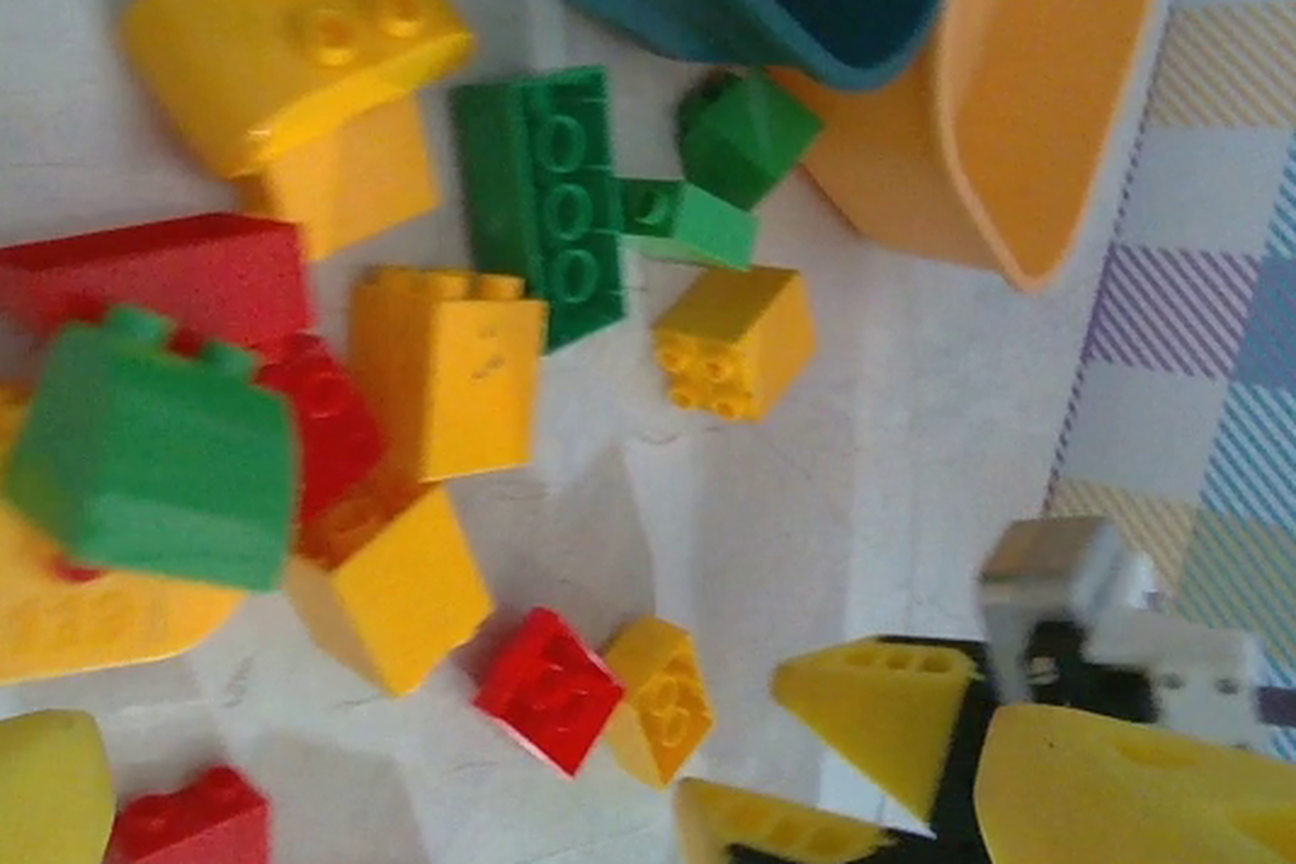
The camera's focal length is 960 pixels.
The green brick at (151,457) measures 0.040m across.
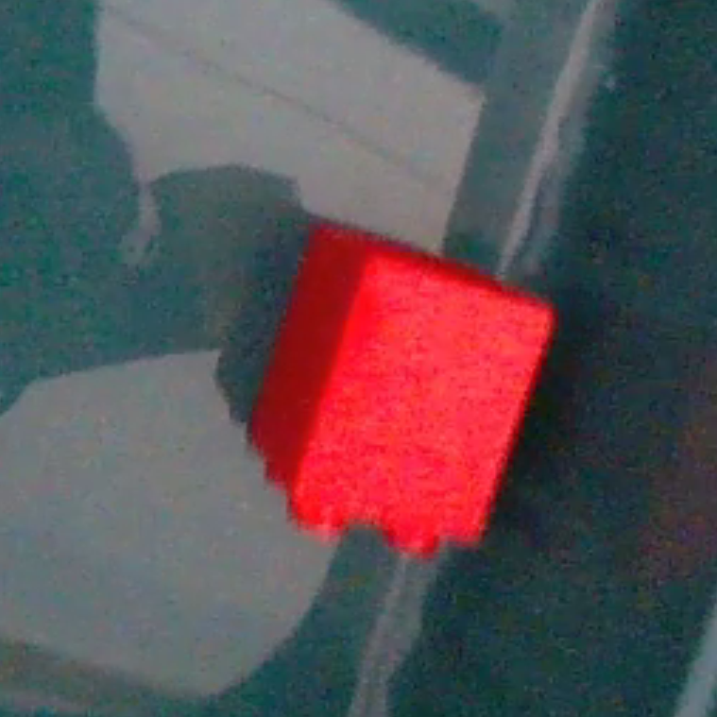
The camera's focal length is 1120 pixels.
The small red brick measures 0.041m across.
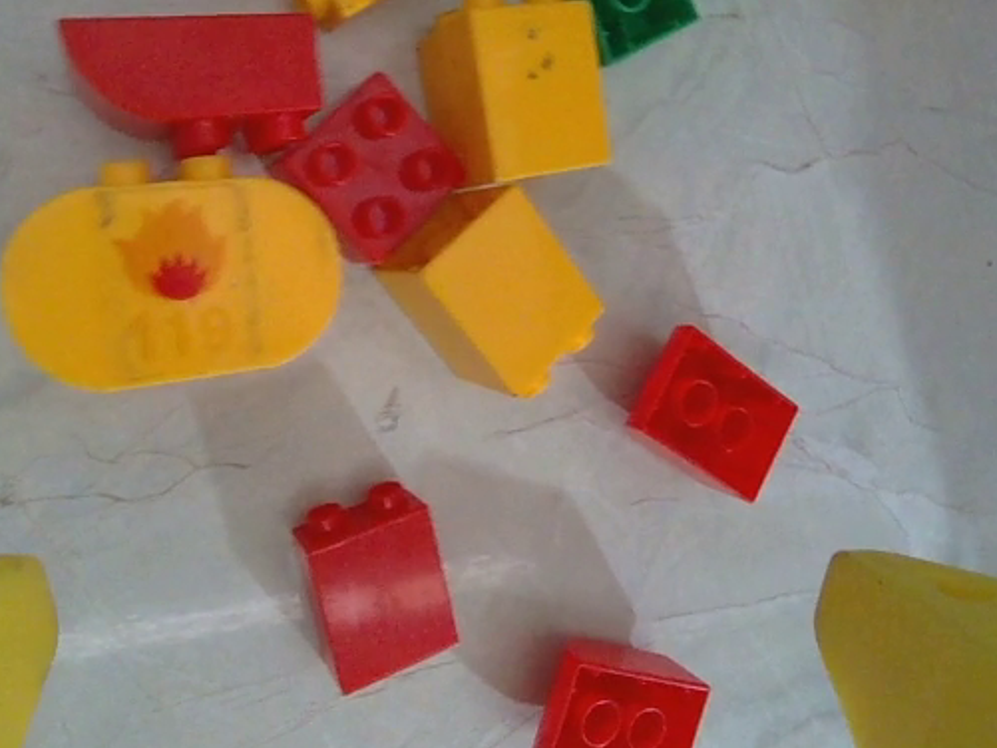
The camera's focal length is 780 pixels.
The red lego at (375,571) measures 0.032m across.
